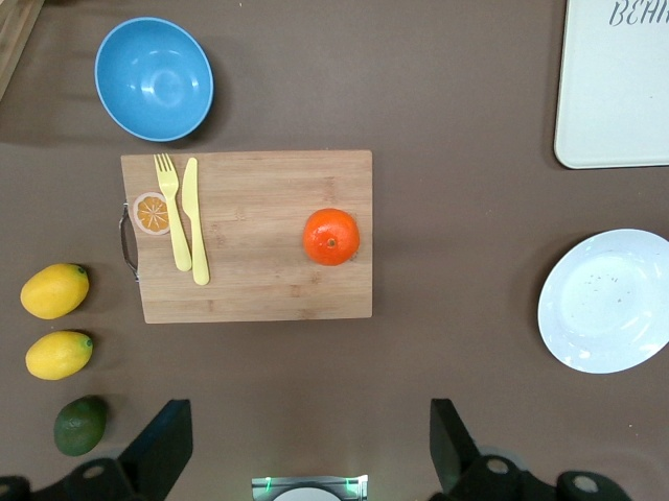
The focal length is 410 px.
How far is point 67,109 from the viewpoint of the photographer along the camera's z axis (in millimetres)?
516

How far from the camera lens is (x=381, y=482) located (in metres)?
0.678

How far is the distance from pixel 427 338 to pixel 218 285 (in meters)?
0.318

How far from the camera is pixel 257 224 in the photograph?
0.550 meters

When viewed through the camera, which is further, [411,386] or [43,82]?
[411,386]

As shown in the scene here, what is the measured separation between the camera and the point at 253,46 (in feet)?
1.666

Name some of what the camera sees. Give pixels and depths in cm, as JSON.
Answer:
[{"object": "cutting board", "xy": [247, 236], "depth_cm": 55.4}, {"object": "orange", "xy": [331, 236], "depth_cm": 50.0}]

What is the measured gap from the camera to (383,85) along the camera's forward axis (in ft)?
1.723

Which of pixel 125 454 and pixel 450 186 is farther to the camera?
pixel 450 186

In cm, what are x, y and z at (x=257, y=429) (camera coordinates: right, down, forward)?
(-12.8, 27.8, 64.3)

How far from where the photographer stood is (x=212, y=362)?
24.04 inches

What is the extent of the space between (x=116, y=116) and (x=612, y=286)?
0.719 meters

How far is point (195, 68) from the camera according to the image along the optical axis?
1.602ft

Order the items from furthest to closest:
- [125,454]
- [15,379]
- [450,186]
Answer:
1. [15,379]
2. [450,186]
3. [125,454]

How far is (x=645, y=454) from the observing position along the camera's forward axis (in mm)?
685

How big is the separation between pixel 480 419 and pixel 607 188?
40.1cm

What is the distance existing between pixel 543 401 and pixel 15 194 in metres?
0.838

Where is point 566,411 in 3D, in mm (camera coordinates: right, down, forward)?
(374, 257, 659)
